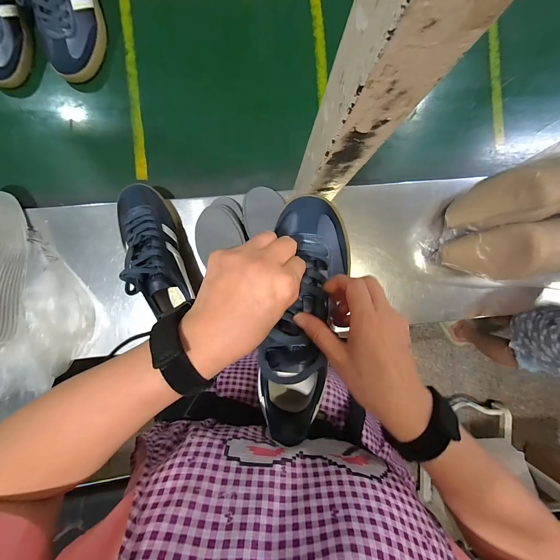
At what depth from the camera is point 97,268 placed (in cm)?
49.1

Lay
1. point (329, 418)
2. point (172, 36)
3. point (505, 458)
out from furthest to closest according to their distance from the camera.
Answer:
point (505, 458), point (172, 36), point (329, 418)

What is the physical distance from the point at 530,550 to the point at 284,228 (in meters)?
0.34

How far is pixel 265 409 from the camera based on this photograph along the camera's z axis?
29.4 centimetres

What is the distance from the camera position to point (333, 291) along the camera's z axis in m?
0.26

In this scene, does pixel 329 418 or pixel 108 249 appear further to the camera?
pixel 108 249

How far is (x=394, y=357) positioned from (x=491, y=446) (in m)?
1.56

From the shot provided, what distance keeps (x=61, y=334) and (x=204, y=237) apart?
0.880ft

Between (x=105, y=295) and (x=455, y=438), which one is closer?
(x=455, y=438)

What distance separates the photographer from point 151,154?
1.695 feet

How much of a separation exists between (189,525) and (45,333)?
405 millimetres

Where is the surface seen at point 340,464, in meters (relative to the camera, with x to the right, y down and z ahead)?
(0.051, 0.157, 0.237)

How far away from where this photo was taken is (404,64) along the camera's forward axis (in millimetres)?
118

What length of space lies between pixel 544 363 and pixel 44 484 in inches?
41.18

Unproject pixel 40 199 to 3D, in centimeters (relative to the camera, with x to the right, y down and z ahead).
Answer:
(-44.2, -14.9, 51.4)

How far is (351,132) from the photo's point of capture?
175 millimetres

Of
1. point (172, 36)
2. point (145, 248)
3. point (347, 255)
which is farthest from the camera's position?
point (172, 36)

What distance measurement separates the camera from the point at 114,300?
49.2 centimetres

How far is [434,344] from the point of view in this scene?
142.5 centimetres

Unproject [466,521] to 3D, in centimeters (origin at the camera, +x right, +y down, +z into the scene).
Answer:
(15.7, 20.4, 23.4)

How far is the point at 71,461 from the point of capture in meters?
0.20

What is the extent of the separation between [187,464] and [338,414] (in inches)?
8.01

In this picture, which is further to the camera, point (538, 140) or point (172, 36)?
point (538, 140)
